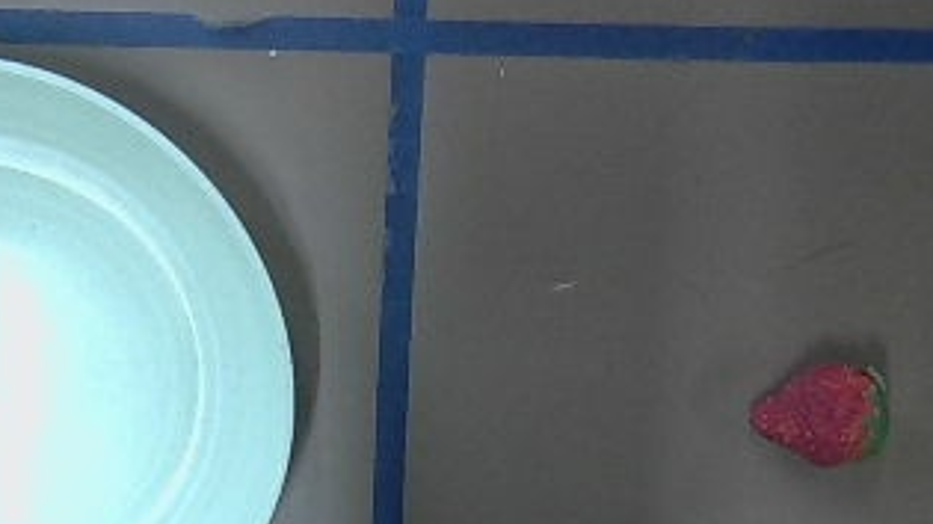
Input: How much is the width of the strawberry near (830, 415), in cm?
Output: 3.9 cm
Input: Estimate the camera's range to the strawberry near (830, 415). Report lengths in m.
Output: 0.409 m
